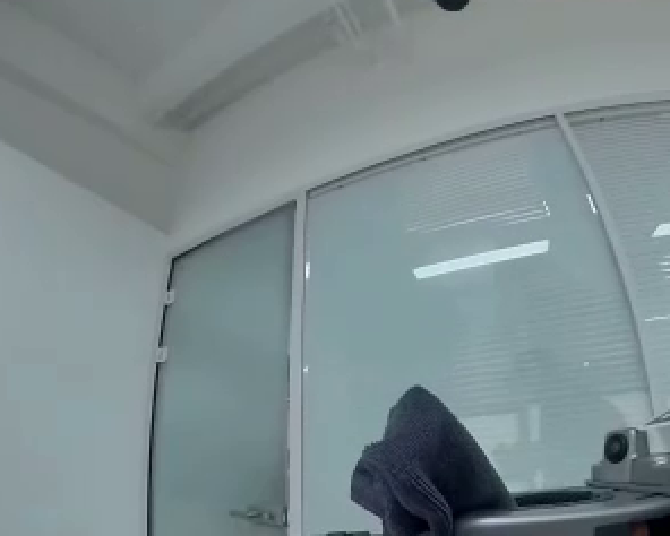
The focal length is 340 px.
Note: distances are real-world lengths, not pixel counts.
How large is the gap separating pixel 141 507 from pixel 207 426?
601mm

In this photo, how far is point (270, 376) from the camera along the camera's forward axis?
123.1 cm

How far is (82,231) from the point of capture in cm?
152.7

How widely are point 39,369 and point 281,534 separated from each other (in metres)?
1.202

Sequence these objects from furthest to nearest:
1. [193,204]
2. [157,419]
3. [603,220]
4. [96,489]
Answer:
[193,204]
[157,419]
[96,489]
[603,220]

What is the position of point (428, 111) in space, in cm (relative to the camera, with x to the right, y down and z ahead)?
(39.2, -68.7, 146.9)

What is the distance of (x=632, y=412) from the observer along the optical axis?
639 mm

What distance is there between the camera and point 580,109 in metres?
1.133

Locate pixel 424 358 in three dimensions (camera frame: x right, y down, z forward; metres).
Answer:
(0.274, 0.268, 0.991)

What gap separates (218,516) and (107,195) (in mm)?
1710

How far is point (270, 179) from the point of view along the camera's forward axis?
1755 millimetres

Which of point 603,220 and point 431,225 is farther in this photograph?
point 431,225

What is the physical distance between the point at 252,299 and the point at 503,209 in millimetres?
1041

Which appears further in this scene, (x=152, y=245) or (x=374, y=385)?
(x=152, y=245)

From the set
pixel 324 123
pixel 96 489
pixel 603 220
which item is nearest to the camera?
pixel 603 220

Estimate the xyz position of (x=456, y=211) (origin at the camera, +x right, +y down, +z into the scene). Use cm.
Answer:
(41.6, -20.8, 118.4)

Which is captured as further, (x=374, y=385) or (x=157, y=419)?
(x=157, y=419)

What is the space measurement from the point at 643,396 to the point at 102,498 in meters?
2.030

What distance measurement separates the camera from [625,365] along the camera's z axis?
0.704 meters

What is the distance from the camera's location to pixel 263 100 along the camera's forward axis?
220.9 centimetres

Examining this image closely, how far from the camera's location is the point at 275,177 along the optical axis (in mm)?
1748

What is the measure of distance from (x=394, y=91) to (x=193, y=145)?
4.958 feet

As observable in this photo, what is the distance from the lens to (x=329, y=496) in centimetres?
91.3
